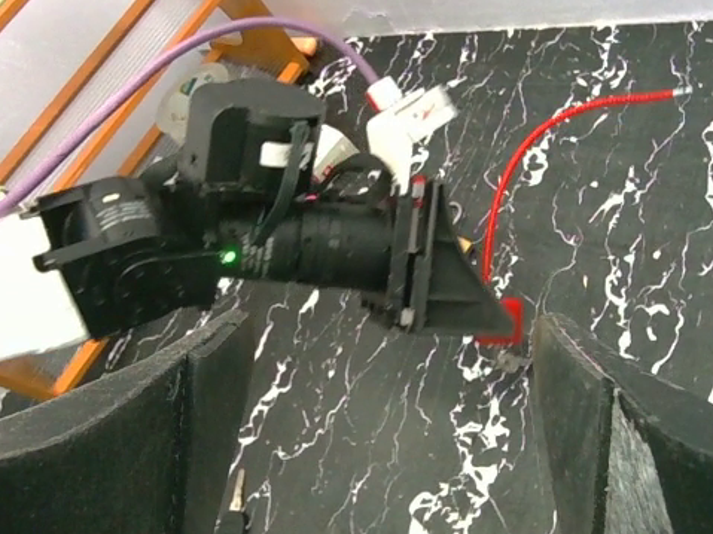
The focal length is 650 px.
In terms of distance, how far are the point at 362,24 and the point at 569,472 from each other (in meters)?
0.769

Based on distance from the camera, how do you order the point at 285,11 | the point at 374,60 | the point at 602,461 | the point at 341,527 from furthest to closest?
the point at 285,11
the point at 374,60
the point at 341,527
the point at 602,461

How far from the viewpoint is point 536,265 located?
0.539 metres

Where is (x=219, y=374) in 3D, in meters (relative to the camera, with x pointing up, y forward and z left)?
(-0.021, 0.128, 0.026)

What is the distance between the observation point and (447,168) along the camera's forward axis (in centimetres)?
64.0

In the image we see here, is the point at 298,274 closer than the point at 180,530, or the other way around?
the point at 180,530

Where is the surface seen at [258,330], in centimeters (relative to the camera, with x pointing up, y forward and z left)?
(-6.3, 65.9, 9.6)

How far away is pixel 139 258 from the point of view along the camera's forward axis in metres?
0.341

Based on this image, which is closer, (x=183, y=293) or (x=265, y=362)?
(x=183, y=293)

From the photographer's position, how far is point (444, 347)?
54.6 centimetres

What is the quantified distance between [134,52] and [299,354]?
0.423 meters

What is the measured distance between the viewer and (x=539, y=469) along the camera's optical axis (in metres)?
0.458

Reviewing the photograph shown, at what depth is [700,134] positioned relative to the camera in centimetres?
52.1

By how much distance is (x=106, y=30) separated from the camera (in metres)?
0.902

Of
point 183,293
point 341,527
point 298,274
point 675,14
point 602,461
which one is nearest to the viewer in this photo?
point 602,461

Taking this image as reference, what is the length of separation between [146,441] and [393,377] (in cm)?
47.1

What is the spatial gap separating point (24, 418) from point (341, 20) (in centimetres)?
79.4

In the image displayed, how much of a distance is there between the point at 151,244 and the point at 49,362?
1.648 ft

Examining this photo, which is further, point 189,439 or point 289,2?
point 289,2

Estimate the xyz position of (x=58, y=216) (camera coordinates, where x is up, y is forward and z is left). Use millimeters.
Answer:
(27, 354, 155)

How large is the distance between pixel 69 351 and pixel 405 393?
16.63 inches

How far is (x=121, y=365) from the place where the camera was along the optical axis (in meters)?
0.735

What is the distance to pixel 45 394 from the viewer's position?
0.716 meters
